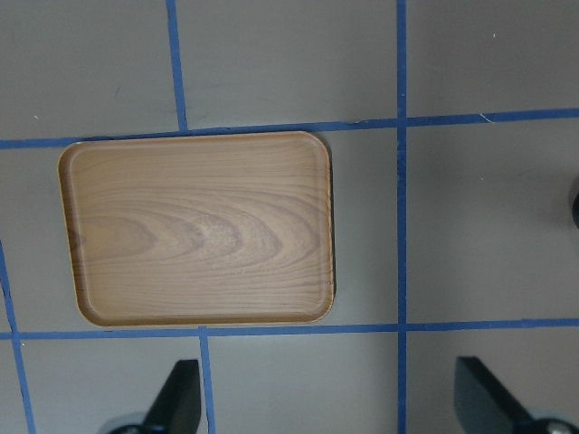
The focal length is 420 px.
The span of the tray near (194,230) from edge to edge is thirty-one centimetres.
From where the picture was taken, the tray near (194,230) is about forty-nine centimetres away.
